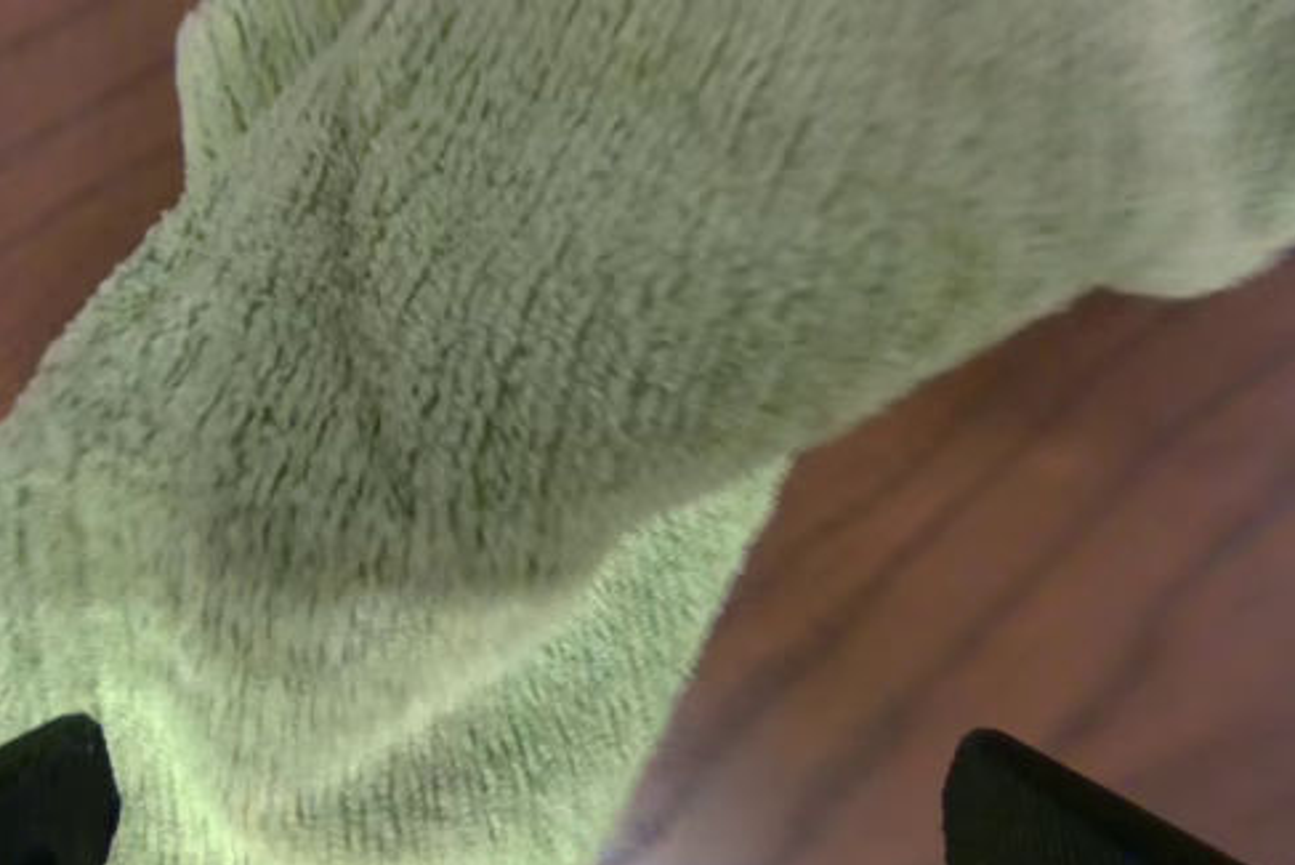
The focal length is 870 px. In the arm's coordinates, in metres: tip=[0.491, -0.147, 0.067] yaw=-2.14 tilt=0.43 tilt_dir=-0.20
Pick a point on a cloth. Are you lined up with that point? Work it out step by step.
Cloth: pixel (573, 248)
Where the gripper would land: (573, 671)
Offset right in the picture ≈ 0.004 m
Offset up in the picture ≈ 0.063 m
Picture right, in the arm's axes = (cos(yaw), sin(yaw)) = (cos(-2.14), sin(-2.14)) = (-0.539, -0.842)
Picture up, in the arm's axes = (-sin(yaw), cos(yaw)) = (0.842, -0.539)
Move = offset right * picture right + offset up * picture up = 0.004 * (-0.539, -0.842) + 0.063 * (0.842, -0.539) = (0.051, -0.037) m
Goal = tip + move = (0.491, -0.147) + (0.051, -0.037) = (0.542, -0.184) m
Length of the move = sqrt(0.051^2 + (-0.037)^2) = 0.063 m
Lined up (within 0.02 m)? 0.063 >= 0.02, so no
